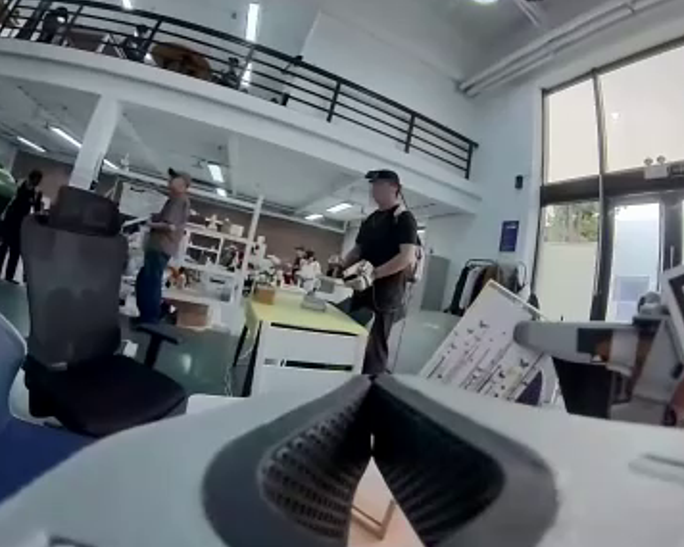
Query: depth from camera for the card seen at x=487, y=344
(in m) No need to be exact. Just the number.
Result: 0.3
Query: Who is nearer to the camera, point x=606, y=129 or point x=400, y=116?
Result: point x=606, y=129
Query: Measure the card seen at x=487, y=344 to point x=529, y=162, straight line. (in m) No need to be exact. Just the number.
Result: 4.4
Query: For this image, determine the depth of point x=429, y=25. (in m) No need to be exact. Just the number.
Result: 3.9
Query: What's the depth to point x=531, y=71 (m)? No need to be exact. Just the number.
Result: 3.5
